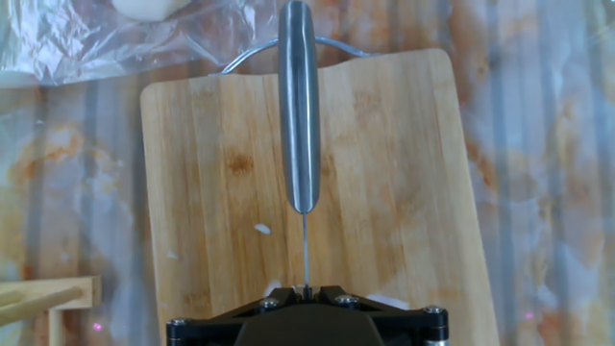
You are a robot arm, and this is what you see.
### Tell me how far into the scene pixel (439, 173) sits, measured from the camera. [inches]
12.7 in

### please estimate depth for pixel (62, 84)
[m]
0.346 m

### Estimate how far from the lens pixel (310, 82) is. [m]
0.164 m

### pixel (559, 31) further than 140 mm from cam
yes

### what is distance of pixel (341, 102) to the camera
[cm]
32.8 cm

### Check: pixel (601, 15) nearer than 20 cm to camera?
no

